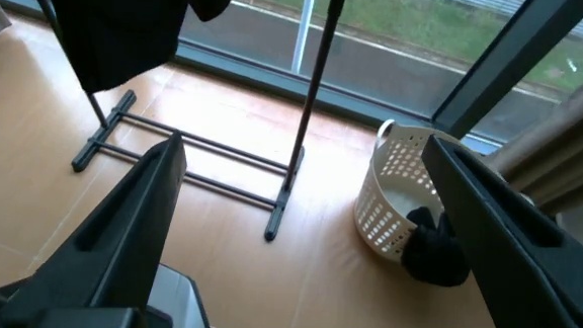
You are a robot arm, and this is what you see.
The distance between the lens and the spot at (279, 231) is 1.101 m.
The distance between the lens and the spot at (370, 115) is 1.387 m.
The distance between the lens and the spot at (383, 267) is 1.091 m.
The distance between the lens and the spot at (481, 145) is 1.366 m.
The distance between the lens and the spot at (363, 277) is 1.069 m.
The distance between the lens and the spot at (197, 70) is 1.384 m.
